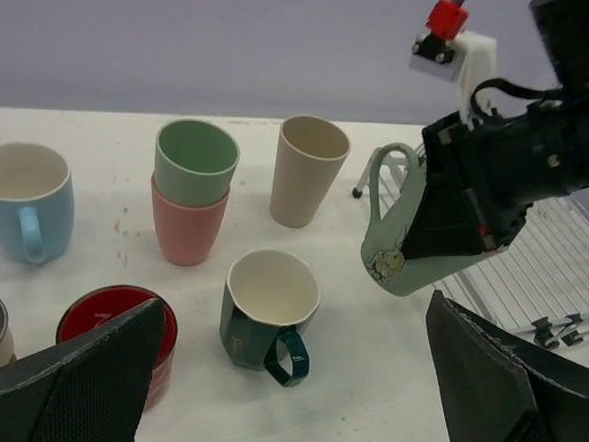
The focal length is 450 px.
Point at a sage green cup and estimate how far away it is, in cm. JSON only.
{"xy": [196, 154], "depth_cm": 45.1}
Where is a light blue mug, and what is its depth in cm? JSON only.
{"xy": [19, 181], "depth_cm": 42.5}
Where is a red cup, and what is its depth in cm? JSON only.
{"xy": [105, 303], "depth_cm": 36.7}
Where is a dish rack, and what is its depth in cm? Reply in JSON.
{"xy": [562, 288], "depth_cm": 68.2}
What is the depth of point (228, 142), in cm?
43.8
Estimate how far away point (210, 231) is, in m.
0.47
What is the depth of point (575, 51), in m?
0.23
